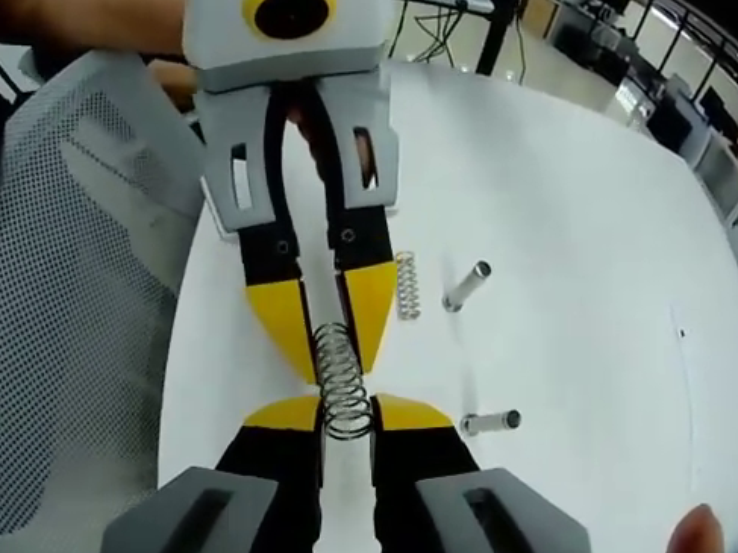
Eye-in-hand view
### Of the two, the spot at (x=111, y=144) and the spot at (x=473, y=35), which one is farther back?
spot at (x=473, y=35)

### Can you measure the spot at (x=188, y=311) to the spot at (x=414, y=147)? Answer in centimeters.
27.8

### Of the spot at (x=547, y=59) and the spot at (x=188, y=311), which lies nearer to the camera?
spot at (x=188, y=311)

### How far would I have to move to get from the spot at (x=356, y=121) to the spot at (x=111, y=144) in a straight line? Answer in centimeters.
21.4

